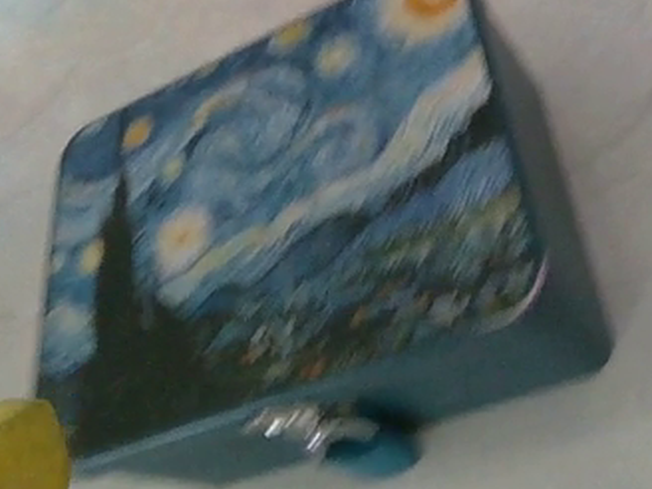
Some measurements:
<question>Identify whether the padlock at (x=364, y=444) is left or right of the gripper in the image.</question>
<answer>For the padlock at (x=364, y=444), it's left.</answer>
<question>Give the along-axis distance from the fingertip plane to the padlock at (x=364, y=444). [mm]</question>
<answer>About 108 millimeters.</answer>
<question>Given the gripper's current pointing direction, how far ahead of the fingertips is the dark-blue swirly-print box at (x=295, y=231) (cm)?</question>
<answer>I'd say 12.7 centimeters.</answer>
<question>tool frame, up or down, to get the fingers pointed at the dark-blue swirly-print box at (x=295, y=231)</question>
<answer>Move the gripper down.</answer>
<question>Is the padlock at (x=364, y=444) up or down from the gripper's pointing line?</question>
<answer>It's down in the gripper's frame.</answer>
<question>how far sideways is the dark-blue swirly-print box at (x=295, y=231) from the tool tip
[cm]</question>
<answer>Estimate: 4.5 centimeters to the left.</answer>
